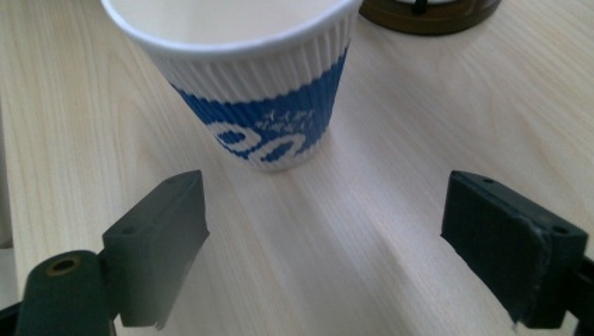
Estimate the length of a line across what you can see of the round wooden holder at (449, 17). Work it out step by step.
Real span ≈ 7.2 cm
Opposite edges: (366, 17), (486, 17)
Span in pixels = 486 − 366 = 120 px
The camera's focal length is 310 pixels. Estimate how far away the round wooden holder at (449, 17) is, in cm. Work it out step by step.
Distance from the camera = focal length × real span / span in pixels = 310 × 7.2 / 120 = 18.6 cm
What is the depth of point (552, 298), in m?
0.06
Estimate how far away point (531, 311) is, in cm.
6.5
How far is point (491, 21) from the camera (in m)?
0.19
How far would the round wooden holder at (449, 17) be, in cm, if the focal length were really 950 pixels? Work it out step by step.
Distance from the camera = focal length × real span / span in pixels = 950 × 7.2 / 120 = 57.0 cm
